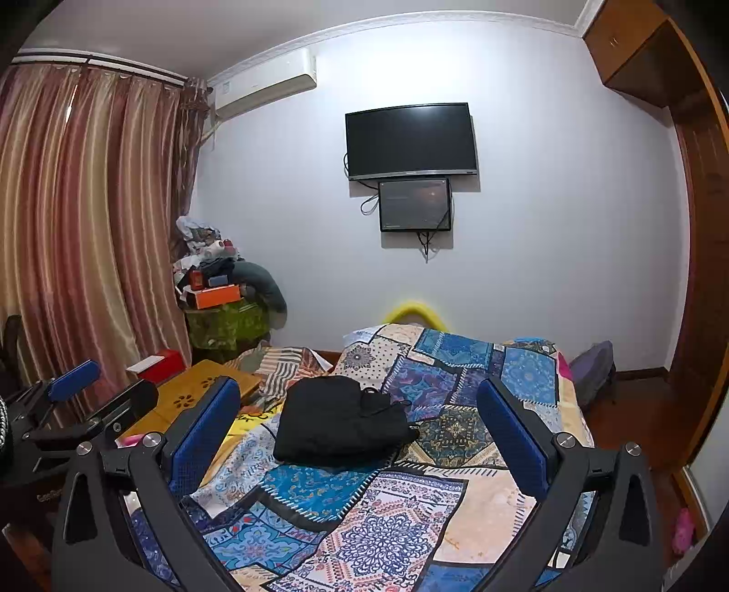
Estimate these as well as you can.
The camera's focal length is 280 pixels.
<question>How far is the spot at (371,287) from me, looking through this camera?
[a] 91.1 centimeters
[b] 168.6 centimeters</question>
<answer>[b]</answer>
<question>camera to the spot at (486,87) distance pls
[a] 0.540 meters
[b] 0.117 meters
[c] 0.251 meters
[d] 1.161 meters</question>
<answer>[d]</answer>
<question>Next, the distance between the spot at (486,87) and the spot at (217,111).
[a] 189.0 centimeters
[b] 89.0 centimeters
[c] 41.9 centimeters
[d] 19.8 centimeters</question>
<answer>[a]</answer>
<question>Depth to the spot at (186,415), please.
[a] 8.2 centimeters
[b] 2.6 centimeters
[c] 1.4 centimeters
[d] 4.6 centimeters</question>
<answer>[a]</answer>
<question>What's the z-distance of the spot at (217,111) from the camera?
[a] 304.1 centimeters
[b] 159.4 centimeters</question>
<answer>[b]</answer>
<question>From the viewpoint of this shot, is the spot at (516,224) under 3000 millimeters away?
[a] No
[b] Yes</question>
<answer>[b]</answer>
